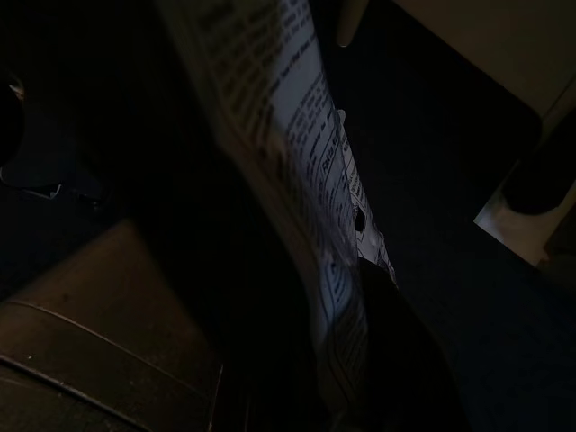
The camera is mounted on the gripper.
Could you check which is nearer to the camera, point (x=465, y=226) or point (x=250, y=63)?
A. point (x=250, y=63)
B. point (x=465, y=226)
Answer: A
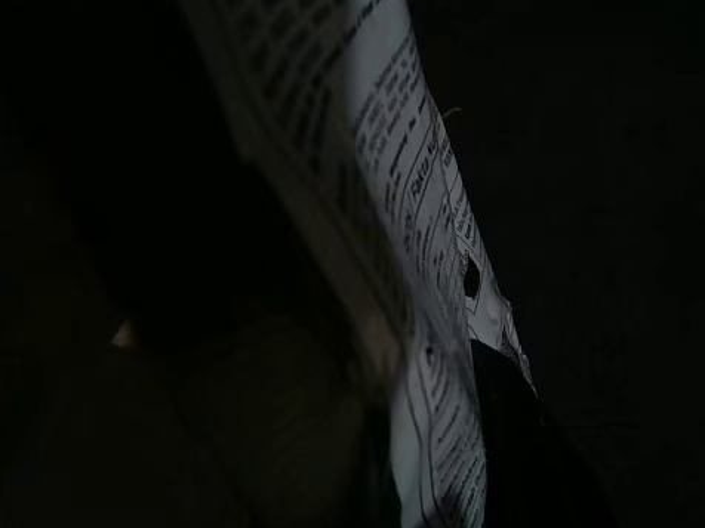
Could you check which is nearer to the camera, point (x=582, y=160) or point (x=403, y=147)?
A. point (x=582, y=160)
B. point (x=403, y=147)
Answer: B
